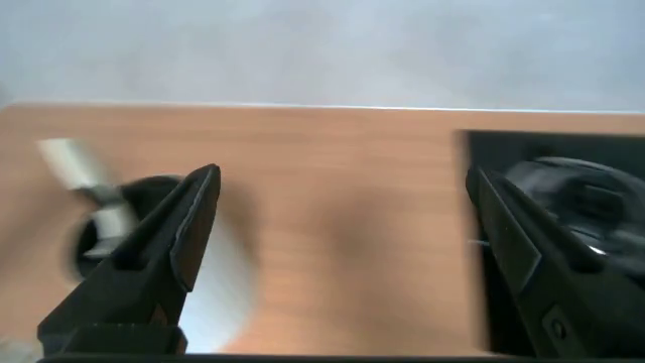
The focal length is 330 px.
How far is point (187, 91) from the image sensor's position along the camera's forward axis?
819 mm

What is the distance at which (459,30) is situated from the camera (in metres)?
0.60

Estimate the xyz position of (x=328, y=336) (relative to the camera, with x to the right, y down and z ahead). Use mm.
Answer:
(9, 213, 454)

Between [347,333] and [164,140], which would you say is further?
[164,140]

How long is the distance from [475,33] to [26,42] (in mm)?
1034

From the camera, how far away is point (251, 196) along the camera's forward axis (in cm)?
66.6

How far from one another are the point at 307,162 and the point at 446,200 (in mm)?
290

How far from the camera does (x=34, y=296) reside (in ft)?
1.82

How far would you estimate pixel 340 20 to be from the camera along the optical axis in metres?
0.63

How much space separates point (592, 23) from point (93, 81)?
1098 millimetres

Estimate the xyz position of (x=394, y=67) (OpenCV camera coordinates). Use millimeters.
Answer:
(150, -236, 675)

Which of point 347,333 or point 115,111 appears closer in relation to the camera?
point 347,333

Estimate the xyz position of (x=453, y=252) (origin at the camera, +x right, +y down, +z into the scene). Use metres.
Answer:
(0.209, 0.113, 0.525)

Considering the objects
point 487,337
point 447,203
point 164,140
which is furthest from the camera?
point 164,140

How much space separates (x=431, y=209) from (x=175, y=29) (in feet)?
2.12

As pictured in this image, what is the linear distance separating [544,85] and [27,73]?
4.125ft

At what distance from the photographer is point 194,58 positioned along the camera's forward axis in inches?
29.47

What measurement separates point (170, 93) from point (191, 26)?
0.21 metres

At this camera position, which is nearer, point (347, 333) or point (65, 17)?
point (347, 333)

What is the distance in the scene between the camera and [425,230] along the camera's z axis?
22.11 inches

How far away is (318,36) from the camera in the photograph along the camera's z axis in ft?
2.16

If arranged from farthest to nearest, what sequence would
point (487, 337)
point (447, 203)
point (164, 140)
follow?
point (164, 140) → point (447, 203) → point (487, 337)

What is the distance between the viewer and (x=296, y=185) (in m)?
0.67
